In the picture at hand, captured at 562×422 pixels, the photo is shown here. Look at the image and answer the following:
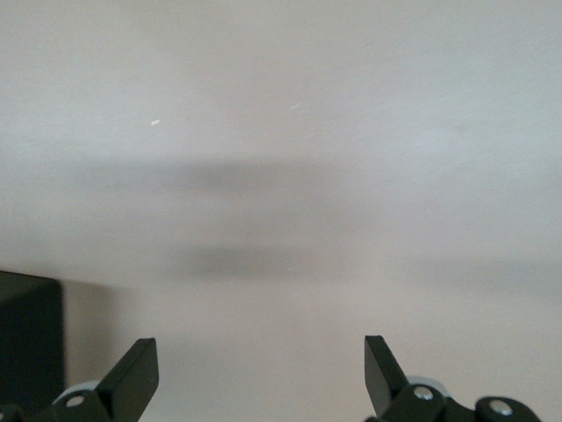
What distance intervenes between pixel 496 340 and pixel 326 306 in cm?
16.5

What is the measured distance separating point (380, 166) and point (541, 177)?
0.14 m

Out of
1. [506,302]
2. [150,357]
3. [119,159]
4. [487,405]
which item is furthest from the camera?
[119,159]

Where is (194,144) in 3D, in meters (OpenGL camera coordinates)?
(-0.084, 0.065, -0.344)

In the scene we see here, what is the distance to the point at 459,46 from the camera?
0.29 meters

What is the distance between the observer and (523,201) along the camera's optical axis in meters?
0.31

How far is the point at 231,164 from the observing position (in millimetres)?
342

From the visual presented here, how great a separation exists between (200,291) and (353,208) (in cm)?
18.0

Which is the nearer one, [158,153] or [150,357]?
[150,357]

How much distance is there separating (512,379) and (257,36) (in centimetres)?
40.4

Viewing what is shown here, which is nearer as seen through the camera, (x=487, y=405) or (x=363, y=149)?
(x=487, y=405)

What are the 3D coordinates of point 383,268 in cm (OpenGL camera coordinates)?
(9.8, -5.5, -33.6)

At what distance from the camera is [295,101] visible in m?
0.32

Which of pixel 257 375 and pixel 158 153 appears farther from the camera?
pixel 257 375

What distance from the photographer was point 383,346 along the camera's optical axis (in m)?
0.13

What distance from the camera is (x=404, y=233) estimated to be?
327 mm

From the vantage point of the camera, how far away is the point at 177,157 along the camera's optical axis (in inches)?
13.73

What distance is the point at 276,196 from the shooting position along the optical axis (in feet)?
1.12

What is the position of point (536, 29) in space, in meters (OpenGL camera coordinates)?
(0.207, 0.147, -0.283)

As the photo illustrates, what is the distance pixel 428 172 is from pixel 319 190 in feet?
0.33

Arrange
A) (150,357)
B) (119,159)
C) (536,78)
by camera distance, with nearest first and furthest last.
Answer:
(150,357), (536,78), (119,159)

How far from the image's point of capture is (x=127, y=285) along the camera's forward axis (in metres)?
0.38

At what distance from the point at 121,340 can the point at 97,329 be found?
0.03 meters
